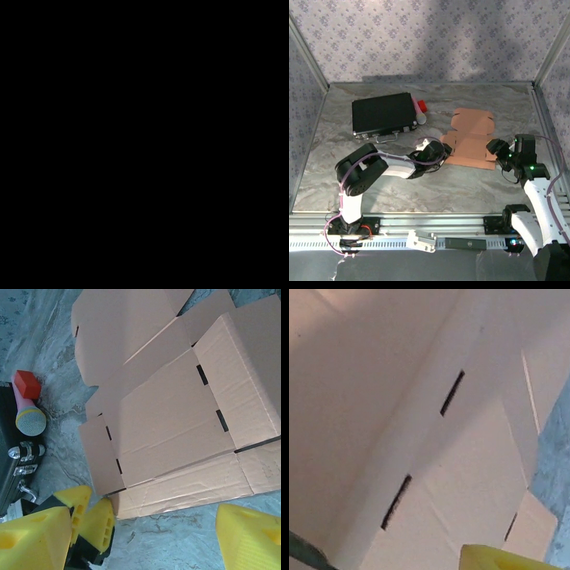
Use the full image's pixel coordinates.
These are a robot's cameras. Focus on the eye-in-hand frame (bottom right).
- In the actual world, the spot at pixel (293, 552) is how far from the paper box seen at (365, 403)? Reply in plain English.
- Just about 4.6 centimeters.
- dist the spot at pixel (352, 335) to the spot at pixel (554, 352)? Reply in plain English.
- It comes to 21.6 centimeters.
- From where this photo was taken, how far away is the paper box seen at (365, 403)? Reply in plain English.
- 11.5 centimeters, roughly.
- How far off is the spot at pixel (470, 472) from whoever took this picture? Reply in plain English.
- It's about 19.0 centimeters away.
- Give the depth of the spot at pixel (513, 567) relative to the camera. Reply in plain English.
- The depth is 8.2 centimeters.
